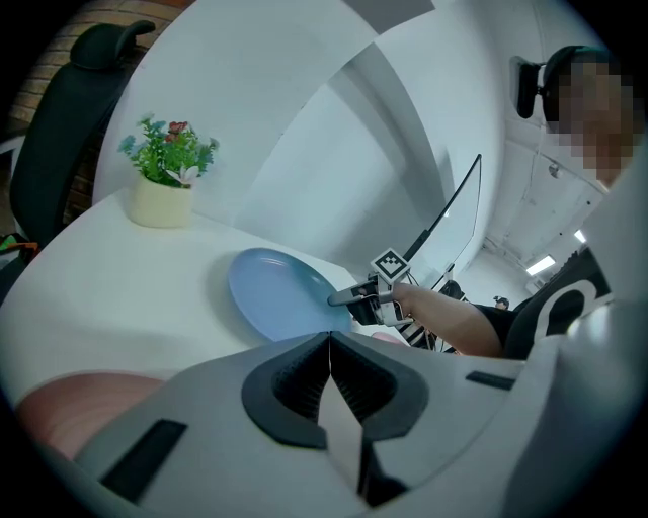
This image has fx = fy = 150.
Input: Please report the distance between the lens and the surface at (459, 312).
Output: 233 mm
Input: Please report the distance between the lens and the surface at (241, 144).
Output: 271 mm
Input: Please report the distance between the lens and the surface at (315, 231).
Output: 738 mm
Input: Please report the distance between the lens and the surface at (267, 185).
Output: 512 mm
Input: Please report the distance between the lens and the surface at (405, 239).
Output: 1166 mm
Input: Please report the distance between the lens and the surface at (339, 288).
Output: 501 mm
